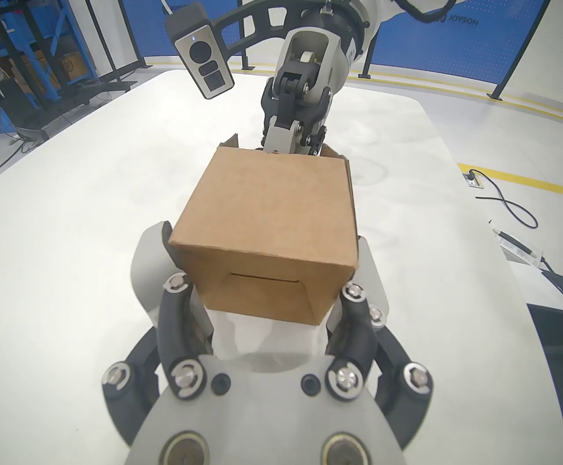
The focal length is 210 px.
1. Tell me the distance from the viewpoint to the point at (459, 226). Answer in inches. Just the number.
8.2
2. I'd like the distance from the camera to the spot at (268, 220). Answer in inches. Just the number.
3.9
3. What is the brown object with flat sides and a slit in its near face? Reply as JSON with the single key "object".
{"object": "cardboard box"}
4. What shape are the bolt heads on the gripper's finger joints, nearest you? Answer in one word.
Round
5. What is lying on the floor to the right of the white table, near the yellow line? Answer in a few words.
A black cable
6. Is the point at (454, 98) nearer the camera than the point at (125, 116), or is it the reverse?
point at (125, 116)
